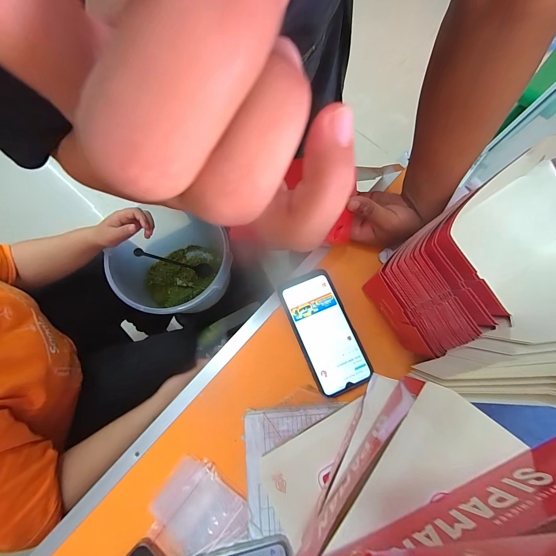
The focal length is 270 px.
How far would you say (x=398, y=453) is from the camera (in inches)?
6.39

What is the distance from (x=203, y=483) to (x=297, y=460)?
0.437 ft

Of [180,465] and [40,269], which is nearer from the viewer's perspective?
[180,465]

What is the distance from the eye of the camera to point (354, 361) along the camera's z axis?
0.362 m

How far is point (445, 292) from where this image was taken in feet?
1.013

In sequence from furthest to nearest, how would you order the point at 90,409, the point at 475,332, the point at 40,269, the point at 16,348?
the point at 90,409 → the point at 40,269 → the point at 16,348 → the point at 475,332

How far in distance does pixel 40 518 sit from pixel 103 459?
84mm

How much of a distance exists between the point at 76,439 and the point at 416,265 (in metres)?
0.784

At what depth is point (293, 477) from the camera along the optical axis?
0.907ft

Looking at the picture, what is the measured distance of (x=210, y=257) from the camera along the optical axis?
0.784m

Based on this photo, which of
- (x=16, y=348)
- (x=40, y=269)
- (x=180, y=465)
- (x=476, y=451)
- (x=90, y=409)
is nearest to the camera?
(x=476, y=451)

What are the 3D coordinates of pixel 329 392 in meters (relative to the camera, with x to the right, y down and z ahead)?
(0.067, 0.148, 0.350)

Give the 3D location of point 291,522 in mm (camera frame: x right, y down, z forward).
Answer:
(13, 241, 265)

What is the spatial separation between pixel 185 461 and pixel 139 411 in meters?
0.169

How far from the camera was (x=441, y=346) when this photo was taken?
312 millimetres

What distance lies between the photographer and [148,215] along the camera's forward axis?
49.9 centimetres

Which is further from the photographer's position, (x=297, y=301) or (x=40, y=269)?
(x=40, y=269)

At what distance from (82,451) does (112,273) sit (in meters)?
0.305

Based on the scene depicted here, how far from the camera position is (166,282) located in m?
0.698

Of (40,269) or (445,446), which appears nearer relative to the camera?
(445,446)

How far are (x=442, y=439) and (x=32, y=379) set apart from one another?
514mm

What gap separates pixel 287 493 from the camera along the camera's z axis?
0.273m

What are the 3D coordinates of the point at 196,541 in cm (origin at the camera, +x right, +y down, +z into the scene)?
(-9.4, 30.6, 31.2)
